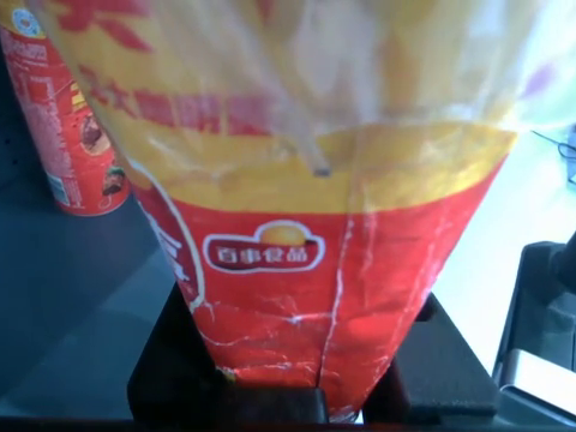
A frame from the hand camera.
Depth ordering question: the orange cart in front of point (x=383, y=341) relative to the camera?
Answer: I'd need a view that shows the orange cart, and this one doesn't.
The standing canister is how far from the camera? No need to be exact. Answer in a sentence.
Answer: The camera is separated from the standing canister by 256 mm.
